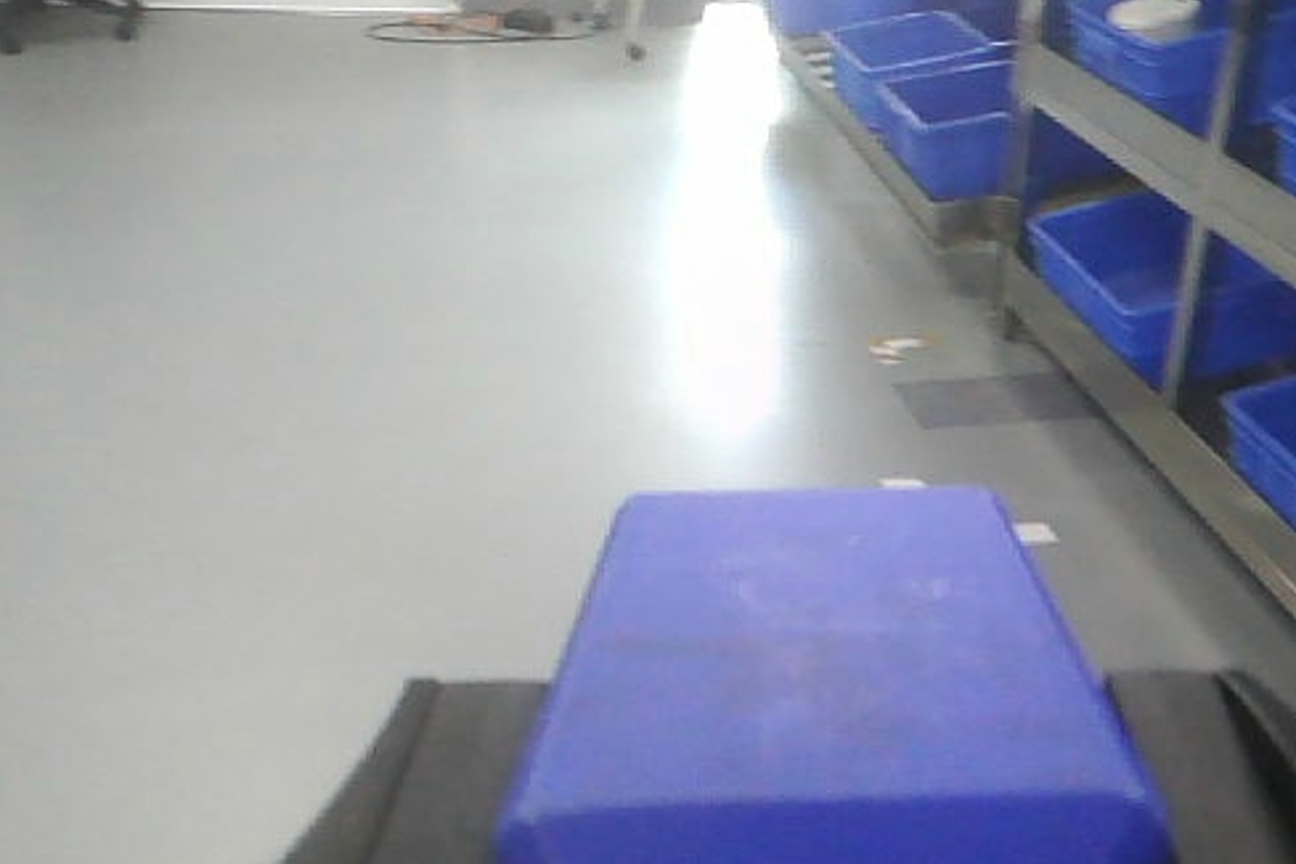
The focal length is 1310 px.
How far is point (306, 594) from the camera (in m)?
1.750
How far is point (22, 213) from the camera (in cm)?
294.8
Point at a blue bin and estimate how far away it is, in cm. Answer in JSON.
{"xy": [830, 833], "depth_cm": 8.0}
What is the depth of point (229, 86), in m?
3.896
